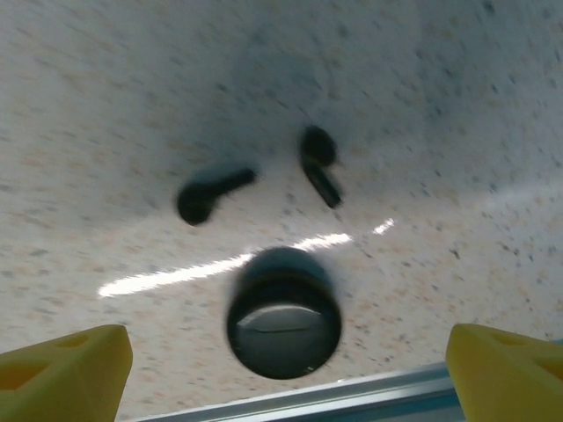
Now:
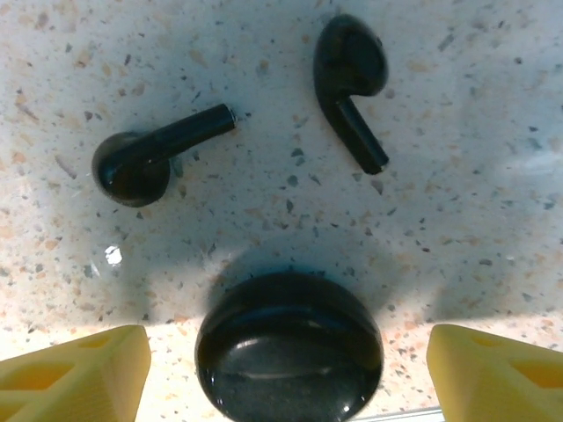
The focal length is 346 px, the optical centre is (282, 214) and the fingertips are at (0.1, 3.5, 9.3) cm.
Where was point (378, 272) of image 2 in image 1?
[339, 270]
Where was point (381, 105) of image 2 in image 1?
[337, 170]
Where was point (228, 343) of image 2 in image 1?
[247, 311]
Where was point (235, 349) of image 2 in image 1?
[251, 314]
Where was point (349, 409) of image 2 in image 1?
[323, 359]
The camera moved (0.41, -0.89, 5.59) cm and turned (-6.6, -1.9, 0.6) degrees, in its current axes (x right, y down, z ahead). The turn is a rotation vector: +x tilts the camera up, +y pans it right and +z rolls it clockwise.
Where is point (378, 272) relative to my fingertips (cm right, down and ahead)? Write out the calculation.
In image 1: (339, 270)
Lens distortion: small
Without the rotation = (339, 270) rotated by (6.6, 1.9, -0.6) degrees = (350, 229)
Shift in y = 229 − 272 = -43 px
Pixels from centre = 229 − 214 = 15 px
Depth = (focal length × move down − pixels from centre × move ahead) / shift = (346 × (-0.89) − 15 × 5.59) / (-43) = (-307.94 − 83.85) / (-43) = -391.79 / (-43) = 9.1 cm
Right of the camera = (x − centre x) × depth / focal length = (378 − 282) × 9.1 / 346 = 2.5 cm
Down from the camera = (y − centre y) × depth / focal length = (272 − 214) × 9.1 / 346 = 1.5 cm
From the fingertips = (right, down, depth) − fingertips = (2.5, 1.5, 9.1) − (0.1, 3.5, 9.3) = (2.4, -2.0, -0.2) cm
Between the fingers? maybe
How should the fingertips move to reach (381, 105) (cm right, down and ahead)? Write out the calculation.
In image 1: (337, 170)
Lens distortion: small
Without the rotation = (337, 170) rotated by (6.6, 1.9, -0.6) degrees = (349, 128)
Shift in x = 349 − 381 = -32 px
Pixels from centre = 349 − 282 = 67 px
Depth = (focal length × move right − pixels from centre × move ahead) / shift = (346 × 0.41 − 67 × 5.59) / (-32) = (141.86 − 374.53) / (-32) = -232.67 / (-32) = 7.3 cm
Right of the camera = (x − centre x) × depth / focal length = (381 − 282) × 7.3 / 346 = 2.1 cm
Down from the camera = (y − centre y) × depth / focal length = (105 − 214) × 7.3 / 346 = -2.3 cm
From the fingertips = (right, down, depth) − fingertips = (2.1, -2.3, 7.3) − (0.1, 3.5, 9.3) = (2.0, -5.8, -2.0) cm
Between the fingers? no
